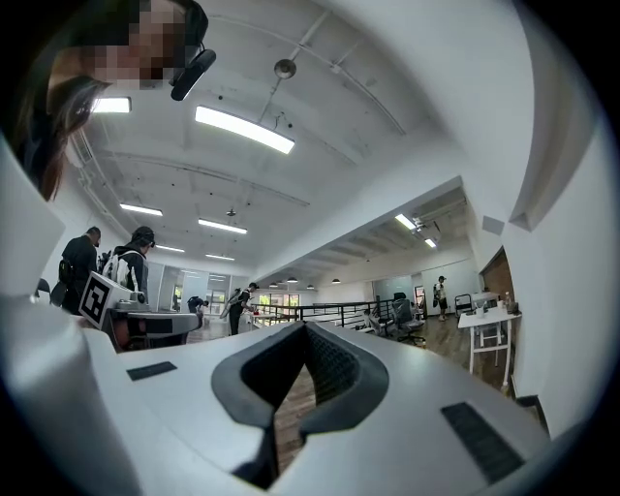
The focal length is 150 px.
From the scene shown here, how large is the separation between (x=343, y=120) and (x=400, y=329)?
411.0 centimetres

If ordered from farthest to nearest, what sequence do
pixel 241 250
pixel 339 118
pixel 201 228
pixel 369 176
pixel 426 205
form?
pixel 241 250
pixel 201 228
pixel 426 205
pixel 369 176
pixel 339 118

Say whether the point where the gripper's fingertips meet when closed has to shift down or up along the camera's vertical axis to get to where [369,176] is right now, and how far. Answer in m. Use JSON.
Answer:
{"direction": "up", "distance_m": 1.215}

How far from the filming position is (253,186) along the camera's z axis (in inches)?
113.66

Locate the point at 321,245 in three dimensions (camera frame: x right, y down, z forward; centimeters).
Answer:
(28.8, -12.1, 281.8)

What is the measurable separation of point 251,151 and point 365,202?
2.092 m

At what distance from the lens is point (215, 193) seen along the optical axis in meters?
3.220

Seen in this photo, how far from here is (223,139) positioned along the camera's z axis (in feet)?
6.079

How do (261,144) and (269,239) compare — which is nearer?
(261,144)

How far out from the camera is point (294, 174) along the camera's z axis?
2.708m

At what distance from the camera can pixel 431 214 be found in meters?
2.702

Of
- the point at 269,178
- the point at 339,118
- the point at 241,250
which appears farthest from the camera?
the point at 241,250

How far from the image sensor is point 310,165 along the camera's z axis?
248.1cm

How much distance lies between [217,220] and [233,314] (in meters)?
3.128

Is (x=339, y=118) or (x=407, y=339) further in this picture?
(x=407, y=339)

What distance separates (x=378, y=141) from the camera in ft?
6.094

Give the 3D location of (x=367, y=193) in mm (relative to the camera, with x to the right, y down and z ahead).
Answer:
(925, -884, 2022)

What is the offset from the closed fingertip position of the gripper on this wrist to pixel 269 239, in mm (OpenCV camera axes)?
(-1433, -530, 5554)

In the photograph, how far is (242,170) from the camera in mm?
2513

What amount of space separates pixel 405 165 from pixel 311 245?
2.225 meters

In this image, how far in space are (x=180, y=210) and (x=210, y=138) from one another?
319.3 cm

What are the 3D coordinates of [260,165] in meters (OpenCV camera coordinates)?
(-0.866, -1.630, 2.445)

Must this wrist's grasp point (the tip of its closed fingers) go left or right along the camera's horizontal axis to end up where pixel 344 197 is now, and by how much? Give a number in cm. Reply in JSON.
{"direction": "right", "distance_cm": 68.4}

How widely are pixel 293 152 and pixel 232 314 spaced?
3.683 metres

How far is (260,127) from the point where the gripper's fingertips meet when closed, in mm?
1925

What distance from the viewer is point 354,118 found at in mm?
1567

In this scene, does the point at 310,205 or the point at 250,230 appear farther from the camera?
the point at 250,230
